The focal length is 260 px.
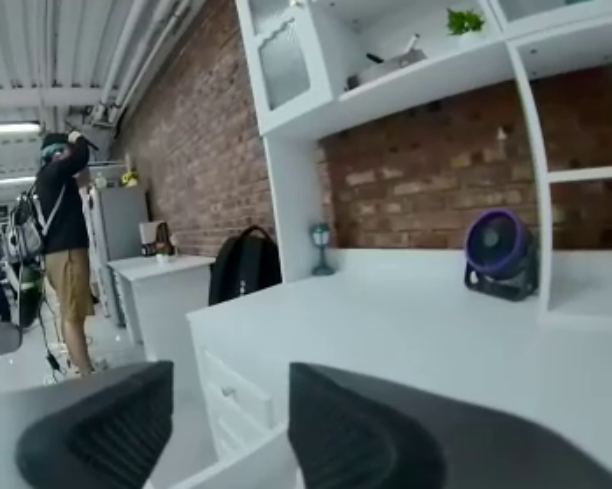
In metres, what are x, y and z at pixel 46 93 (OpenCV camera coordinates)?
(-2.757, -1.714, 1.746)

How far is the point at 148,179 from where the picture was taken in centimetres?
243.2

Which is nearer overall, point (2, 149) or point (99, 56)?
point (99, 56)

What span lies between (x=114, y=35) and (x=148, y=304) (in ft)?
7.95

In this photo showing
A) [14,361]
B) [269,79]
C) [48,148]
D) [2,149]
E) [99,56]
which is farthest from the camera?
[2,149]

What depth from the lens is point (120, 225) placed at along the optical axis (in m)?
2.18

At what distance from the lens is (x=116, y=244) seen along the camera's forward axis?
2151 millimetres

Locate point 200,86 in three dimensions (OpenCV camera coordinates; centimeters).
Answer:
(-66.3, -108.4, 152.3)

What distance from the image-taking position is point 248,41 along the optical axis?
77.1 cm

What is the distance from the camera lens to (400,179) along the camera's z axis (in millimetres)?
898

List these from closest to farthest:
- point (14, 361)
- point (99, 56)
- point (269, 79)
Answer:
point (269, 79) → point (14, 361) → point (99, 56)

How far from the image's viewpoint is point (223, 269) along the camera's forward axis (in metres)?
1.04

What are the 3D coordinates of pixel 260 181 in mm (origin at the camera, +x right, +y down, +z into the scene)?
(-227, -327, 1337)

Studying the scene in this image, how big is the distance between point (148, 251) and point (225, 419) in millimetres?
2020

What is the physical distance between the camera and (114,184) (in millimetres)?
2346

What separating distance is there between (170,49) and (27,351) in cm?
307.4

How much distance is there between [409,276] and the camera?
83.7 centimetres

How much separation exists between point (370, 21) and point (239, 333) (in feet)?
3.29

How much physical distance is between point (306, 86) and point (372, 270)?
612 mm

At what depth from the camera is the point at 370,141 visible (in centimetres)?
93.1

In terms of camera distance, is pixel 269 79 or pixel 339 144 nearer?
pixel 269 79

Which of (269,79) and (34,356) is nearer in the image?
(269,79)

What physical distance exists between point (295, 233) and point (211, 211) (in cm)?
99.0
